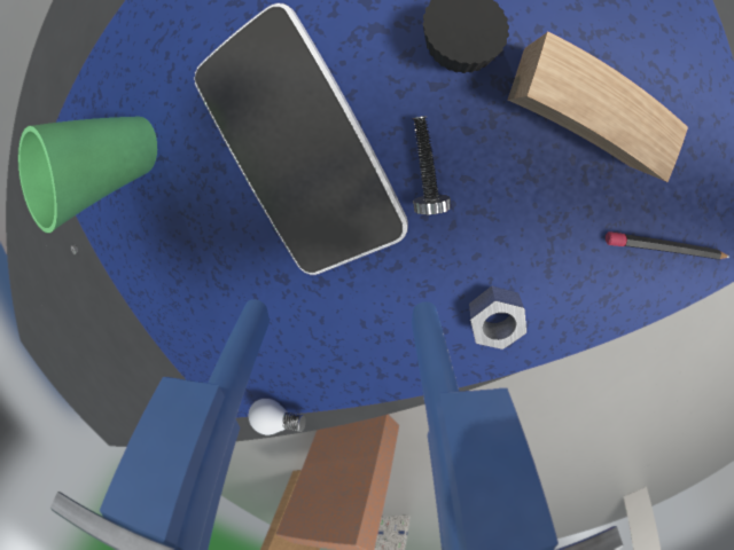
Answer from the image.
* **more distant of the bulb at pixel (273,417) / the pencil at pixel (663,245):** the bulb
* **more distant of the cap at pixel (465,32) / the phone at pixel (299,143):** the phone
* **more distant of the block at pixel (598,105) / the bolt at pixel (428,173):** the bolt
* **more distant of the nut at pixel (500,329) / the cup at pixel (82,164):** the nut
* **more distant of the spot at (380,147) / the spot at (679,389):** the spot at (679,389)
* **more distant of the spot at (687,355) / the spot at (591,103):** the spot at (687,355)
